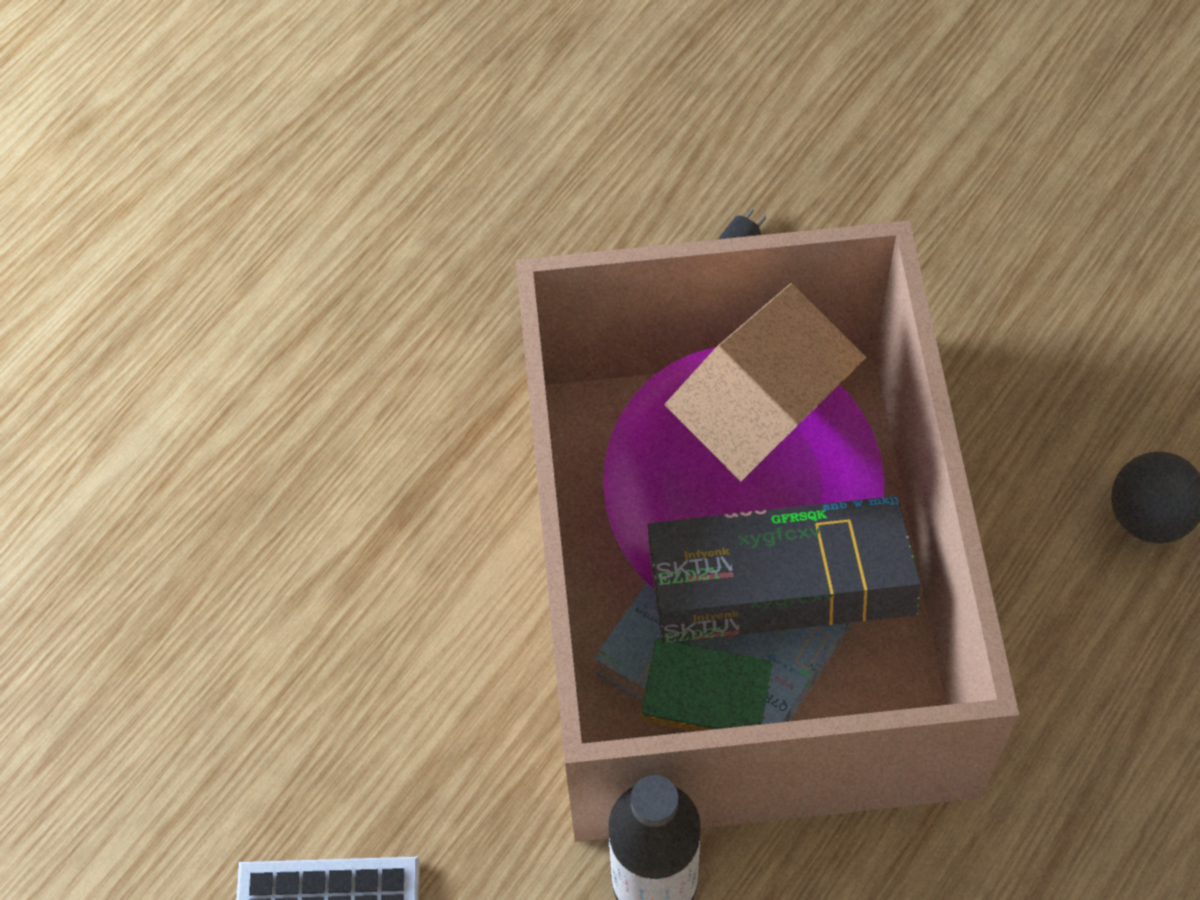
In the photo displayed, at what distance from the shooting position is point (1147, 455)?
1468 millimetres

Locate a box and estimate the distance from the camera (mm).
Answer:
(764, 380), 1344 mm

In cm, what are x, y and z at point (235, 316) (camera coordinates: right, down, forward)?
(-31.0, -11.4, 162.3)

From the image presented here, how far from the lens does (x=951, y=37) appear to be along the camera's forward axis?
5.740 feet

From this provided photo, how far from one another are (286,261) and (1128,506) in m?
0.731

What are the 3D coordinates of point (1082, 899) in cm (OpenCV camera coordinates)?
(34.5, 32.2, 136.4)

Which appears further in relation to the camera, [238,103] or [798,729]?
[238,103]

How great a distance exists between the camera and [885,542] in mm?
1380

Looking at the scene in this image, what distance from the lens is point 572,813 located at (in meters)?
1.336

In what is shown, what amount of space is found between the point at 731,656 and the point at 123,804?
465 mm

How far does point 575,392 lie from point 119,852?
509 millimetres

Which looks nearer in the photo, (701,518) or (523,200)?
(701,518)

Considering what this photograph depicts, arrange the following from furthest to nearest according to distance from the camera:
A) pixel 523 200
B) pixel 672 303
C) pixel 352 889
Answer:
pixel 523 200, pixel 672 303, pixel 352 889

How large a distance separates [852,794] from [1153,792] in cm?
22.9

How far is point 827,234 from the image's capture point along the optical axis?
1.441 metres

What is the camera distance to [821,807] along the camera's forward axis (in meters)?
1.382

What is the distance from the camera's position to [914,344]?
1.413m

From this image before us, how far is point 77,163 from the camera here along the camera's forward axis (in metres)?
1.706

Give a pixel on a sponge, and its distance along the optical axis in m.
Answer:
(704,688), 1.366 m
